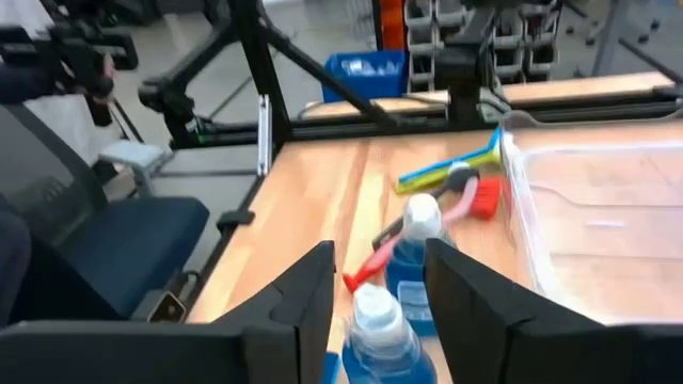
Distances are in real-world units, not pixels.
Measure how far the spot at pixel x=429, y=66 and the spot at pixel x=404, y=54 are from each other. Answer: 184 millimetres
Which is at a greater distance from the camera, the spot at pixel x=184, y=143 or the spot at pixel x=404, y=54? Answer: the spot at pixel x=404, y=54
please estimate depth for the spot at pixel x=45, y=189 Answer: 1037 millimetres
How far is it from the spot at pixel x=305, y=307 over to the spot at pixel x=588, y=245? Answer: 448 millimetres
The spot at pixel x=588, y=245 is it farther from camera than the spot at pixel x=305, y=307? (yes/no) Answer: yes
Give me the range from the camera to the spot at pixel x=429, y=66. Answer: 2280 millimetres
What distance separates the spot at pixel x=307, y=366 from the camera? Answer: 67 millimetres
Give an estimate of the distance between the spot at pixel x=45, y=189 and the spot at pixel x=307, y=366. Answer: 1325 millimetres
